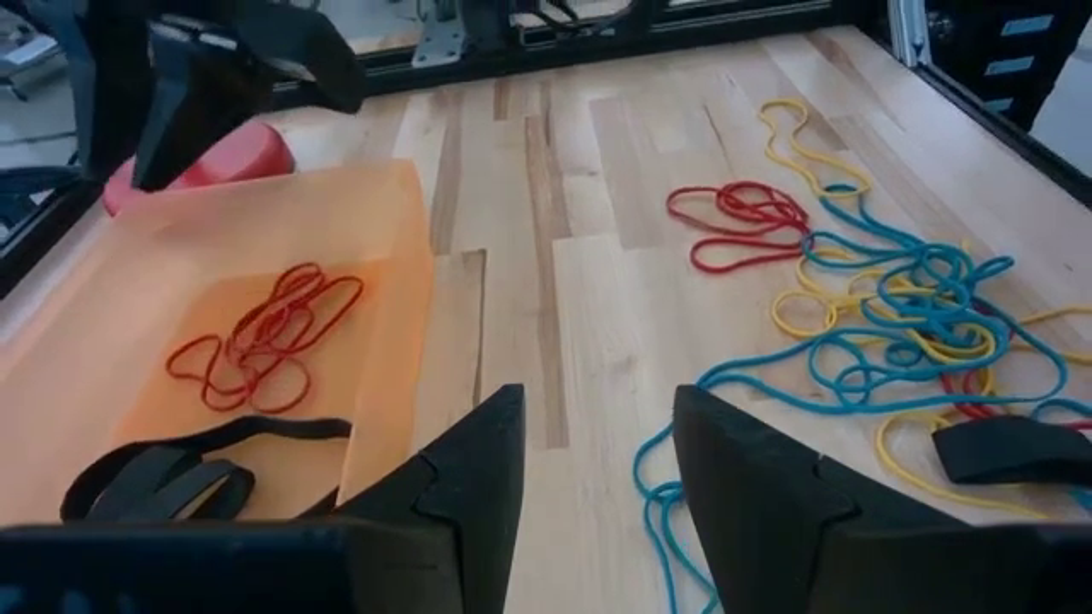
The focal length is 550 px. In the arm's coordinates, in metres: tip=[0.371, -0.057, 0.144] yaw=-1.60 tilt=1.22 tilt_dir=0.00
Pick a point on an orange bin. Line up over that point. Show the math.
Orange bin: pixel (188, 261)
Where the gripper would land: below the picture
Offset right in the picture ≈ -0.263 m
Offset up in the picture ≈ 0.228 m
Picture right, in the arm's axes = (cos(yaw), sin(yaw)) = (cos(-1.60), sin(-1.60)) = (-0.029, -1.000)
Picture up, in the arm's axes = (-sin(yaw), cos(yaw)) = (1.000, -0.029)
Move = offset right × picture right + offset up × picture up = -0.263 × (-0.029, -1.000) + 0.228 × (1.000, -0.029) = (0.236, 0.256) m
Target = tip + move = (0.371, -0.057) + (0.236, 0.256) = (0.607, 0.199) m
Distance to move = √(0.236² + 0.256²) = 0.348 m
Already lined up (within 0.02 m)? 0.348 ≥ 0.02, so no
